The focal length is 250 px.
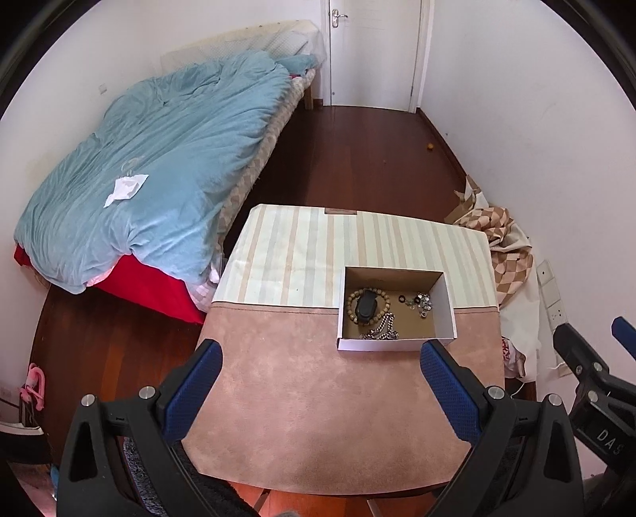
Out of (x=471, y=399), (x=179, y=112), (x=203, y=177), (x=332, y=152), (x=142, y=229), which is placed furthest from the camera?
(x=332, y=152)

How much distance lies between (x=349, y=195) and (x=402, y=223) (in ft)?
2.55

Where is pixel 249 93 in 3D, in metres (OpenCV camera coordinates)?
(-0.286, -0.714, 0.768)

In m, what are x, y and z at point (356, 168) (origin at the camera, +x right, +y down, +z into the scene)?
(0.224, -0.618, 1.389)

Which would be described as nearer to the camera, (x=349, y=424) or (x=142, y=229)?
(x=349, y=424)

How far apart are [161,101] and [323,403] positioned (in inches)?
77.16

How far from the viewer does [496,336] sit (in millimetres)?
375

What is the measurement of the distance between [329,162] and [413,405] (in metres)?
1.42

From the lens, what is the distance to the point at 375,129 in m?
1.72

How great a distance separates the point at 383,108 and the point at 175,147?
2211mm

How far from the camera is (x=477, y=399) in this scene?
0.202 feet

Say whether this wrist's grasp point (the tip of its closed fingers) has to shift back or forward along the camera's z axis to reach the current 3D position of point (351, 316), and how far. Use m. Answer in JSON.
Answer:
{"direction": "forward", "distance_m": 0.277}

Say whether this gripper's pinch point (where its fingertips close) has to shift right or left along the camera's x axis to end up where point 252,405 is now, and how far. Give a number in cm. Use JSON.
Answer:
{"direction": "left", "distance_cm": 10.6}

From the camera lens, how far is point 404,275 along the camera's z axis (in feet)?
1.29

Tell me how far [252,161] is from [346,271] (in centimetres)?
51.4

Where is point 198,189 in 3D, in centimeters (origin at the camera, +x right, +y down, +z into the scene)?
(-25.0, -16.6, 43.9)

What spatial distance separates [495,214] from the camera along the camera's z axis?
746 mm

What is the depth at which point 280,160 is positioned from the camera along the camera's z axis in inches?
57.12

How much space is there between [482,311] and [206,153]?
2.306 feet

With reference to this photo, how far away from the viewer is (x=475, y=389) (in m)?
0.07

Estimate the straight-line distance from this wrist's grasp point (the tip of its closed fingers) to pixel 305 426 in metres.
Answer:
0.28

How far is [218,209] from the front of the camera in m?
0.50

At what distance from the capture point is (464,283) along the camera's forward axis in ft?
1.45

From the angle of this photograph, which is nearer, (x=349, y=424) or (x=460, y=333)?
(x=349, y=424)

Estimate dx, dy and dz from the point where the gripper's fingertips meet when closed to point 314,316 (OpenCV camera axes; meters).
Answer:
(-0.008, 0.046, 0.286)

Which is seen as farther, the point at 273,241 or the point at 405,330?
the point at 273,241

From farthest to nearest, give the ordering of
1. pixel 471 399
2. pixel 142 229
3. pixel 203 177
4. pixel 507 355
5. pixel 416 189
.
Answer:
pixel 416 189, pixel 507 355, pixel 203 177, pixel 142 229, pixel 471 399
